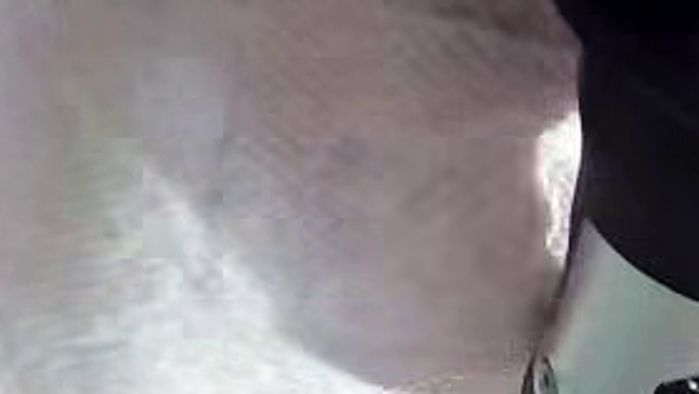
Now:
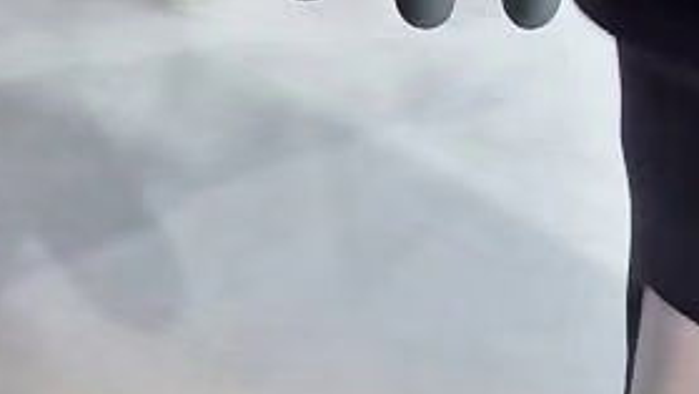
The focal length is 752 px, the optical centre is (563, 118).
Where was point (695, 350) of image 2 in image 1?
on the gripper
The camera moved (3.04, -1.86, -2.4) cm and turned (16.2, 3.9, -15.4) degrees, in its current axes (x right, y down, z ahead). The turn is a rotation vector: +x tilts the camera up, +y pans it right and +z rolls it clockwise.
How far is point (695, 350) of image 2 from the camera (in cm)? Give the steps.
In image 1: it moves with the camera, so can't triangulate
Depth ≈ 6.4 cm
